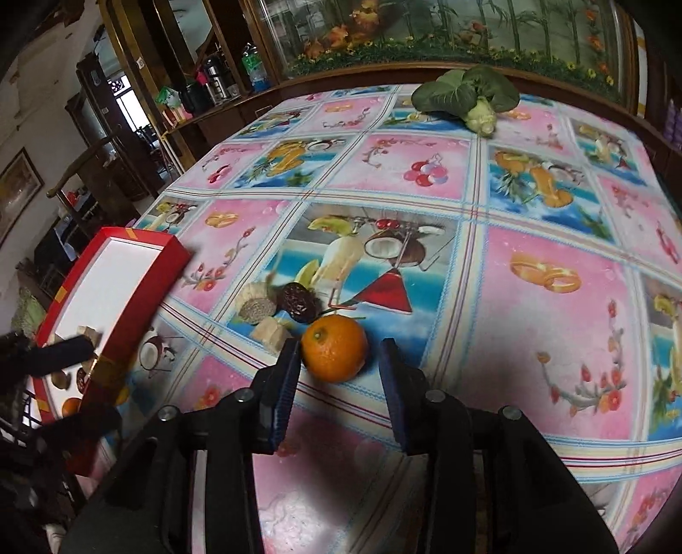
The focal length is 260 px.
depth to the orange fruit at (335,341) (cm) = 11.0
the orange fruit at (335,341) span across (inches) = 1.2
